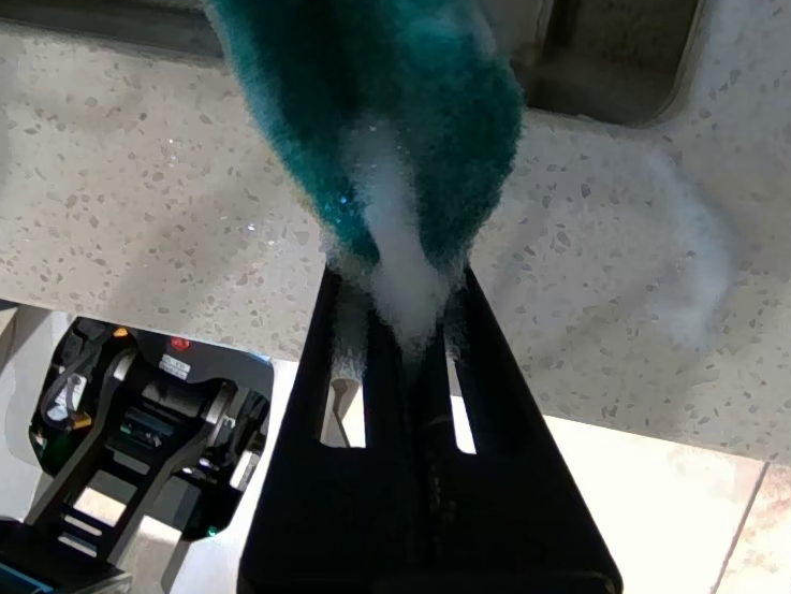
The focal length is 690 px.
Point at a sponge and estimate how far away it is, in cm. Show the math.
Pixel: (369, 63)
Edge pixels: (260, 131), (495, 42)
Size in pixels = √((495 − 260)² + (131 − 42)²) = 251 px
Physical size ≈ 3.2 cm
Depth = focal length × physical size ÷ size in pixels = 690 × 3.2 ÷ 251 = 8.8 cm
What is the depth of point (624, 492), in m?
1.163
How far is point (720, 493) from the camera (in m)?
1.139
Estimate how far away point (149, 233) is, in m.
0.253
